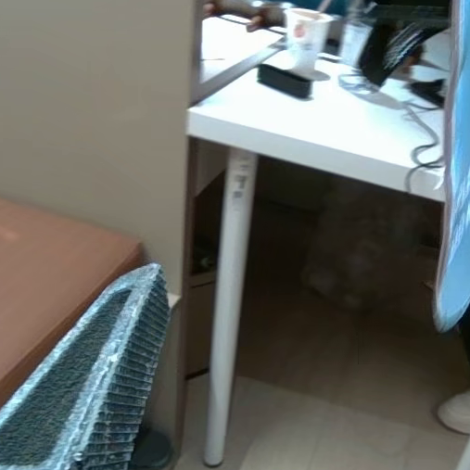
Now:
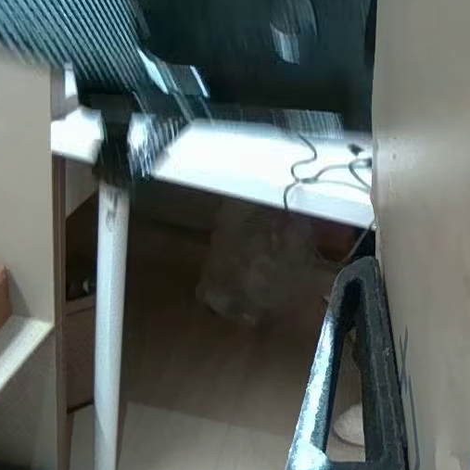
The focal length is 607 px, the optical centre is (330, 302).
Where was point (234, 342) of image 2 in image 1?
[336, 323]
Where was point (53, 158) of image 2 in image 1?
[188, 138]
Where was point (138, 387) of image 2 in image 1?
[244, 362]
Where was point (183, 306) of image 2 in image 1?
[289, 285]
